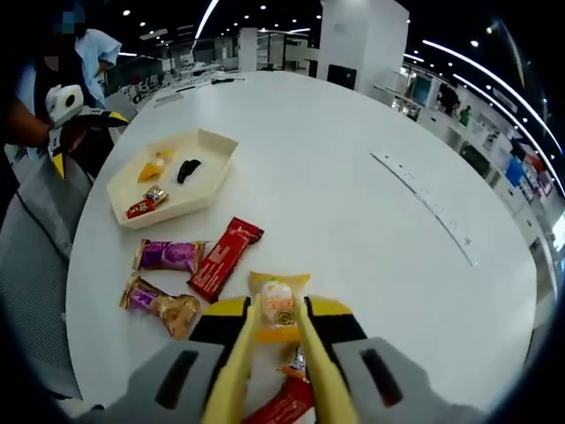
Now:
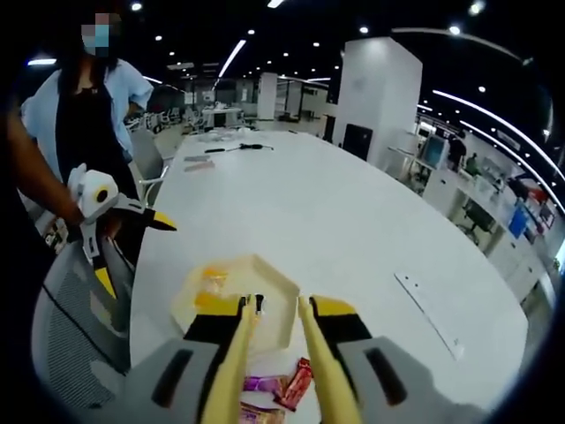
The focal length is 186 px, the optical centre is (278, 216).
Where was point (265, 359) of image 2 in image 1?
[189, 223]
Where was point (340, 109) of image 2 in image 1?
[322, 53]
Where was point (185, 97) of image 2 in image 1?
[163, 64]
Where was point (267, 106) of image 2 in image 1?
[248, 59]
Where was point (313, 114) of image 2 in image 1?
[298, 64]
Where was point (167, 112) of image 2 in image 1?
[145, 81]
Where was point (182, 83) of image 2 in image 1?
[158, 51]
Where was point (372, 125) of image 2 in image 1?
[356, 66]
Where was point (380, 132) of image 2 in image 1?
[364, 72]
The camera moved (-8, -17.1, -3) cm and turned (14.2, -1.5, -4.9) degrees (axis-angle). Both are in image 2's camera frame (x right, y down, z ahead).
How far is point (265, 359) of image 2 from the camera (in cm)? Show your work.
In image 1: (189, 223)
Lens distortion: too large to triangulate
Depth ≈ 22.2 cm
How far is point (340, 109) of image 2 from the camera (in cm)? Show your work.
In image 1: (322, 53)
Lens distortion: too large to triangulate
Depth ≈ 275.4 cm
